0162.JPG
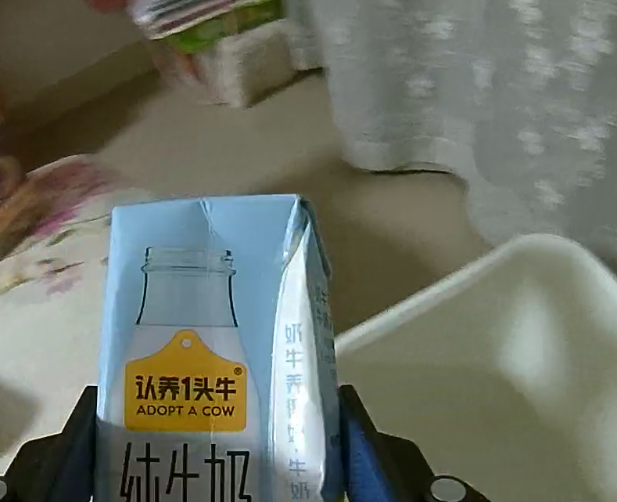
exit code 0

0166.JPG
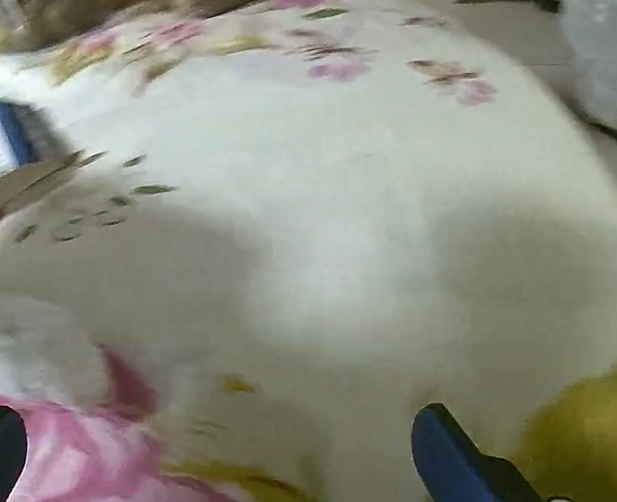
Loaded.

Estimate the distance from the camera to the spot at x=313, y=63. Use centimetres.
approx. 24.4 centimeters
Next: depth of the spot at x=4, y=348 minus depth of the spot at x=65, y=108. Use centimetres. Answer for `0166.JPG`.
approx. -10.0 centimeters
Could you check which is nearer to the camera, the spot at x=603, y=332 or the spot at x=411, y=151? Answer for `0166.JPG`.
the spot at x=603, y=332
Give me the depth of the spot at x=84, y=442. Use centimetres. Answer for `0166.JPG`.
approx. 13.8 centimeters
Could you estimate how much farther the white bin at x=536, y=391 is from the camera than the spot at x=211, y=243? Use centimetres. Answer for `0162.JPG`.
approx. 30.4 centimeters
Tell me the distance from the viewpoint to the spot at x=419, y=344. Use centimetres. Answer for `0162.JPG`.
approx. 32.7 centimeters
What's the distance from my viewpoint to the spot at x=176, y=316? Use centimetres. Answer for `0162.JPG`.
approx. 10.3 centimeters
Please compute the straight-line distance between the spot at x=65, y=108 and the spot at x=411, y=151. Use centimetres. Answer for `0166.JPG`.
approx. 18.1 centimeters
